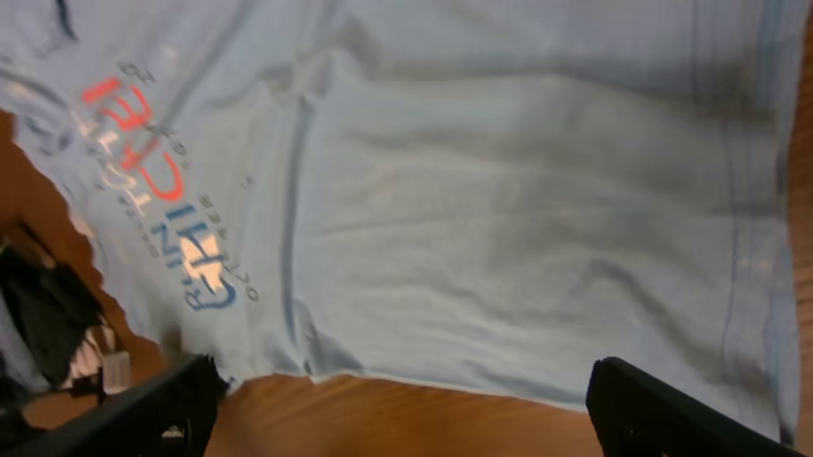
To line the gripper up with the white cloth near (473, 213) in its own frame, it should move 4.4cm to the right and 3.1cm down.
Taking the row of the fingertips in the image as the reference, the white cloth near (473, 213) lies above it.
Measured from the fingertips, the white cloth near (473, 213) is 18.0cm away.
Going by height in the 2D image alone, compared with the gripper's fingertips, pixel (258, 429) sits lower.
